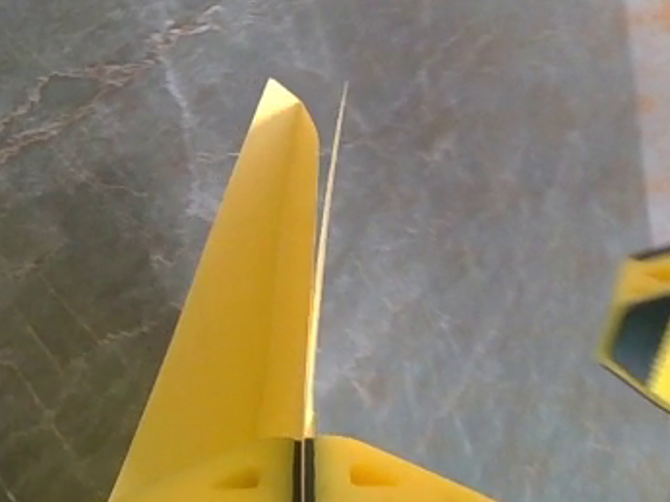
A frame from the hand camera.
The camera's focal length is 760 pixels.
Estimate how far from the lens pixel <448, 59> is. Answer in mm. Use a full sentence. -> In camera coordinates, pixel <448, 59> has a depth of 316 mm.
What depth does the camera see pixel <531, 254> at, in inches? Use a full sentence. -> In camera coordinates, pixel <531, 254> has a depth of 15.4 in.
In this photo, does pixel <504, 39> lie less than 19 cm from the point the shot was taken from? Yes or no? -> No.
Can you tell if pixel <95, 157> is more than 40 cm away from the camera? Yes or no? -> No.
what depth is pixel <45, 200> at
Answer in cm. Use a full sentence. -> Pixel <45, 200> is at a depth of 15.4 cm.
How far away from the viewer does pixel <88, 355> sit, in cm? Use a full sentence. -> The estimated depth of pixel <88, 355> from the camera is 16.3 cm.
